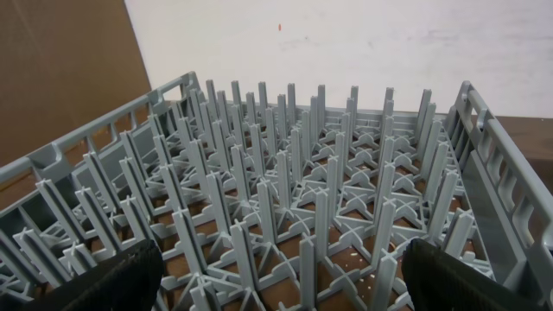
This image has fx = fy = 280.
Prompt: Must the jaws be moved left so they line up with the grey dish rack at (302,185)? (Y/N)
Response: N

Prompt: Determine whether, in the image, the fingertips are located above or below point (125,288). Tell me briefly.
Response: In the image, the fingertips are above point (125,288).

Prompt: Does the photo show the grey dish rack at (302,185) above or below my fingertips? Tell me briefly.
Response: In the photo, the grey dish rack at (302,185) is above the fingertips.

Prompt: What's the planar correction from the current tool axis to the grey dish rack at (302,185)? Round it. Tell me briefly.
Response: You'd move 1 inch right and 5 inches down.

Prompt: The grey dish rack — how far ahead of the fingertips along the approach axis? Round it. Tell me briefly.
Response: Approx. 9 inches.

